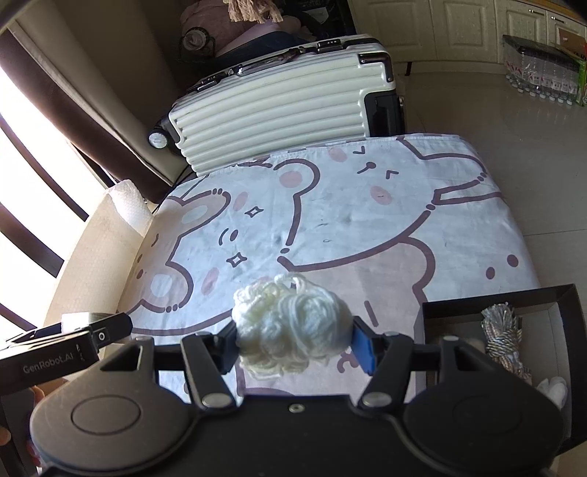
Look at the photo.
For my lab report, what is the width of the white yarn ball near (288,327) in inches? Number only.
2.0
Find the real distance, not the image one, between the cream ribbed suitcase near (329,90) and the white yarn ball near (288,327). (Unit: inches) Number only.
18.0
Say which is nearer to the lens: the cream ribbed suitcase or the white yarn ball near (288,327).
white yarn ball
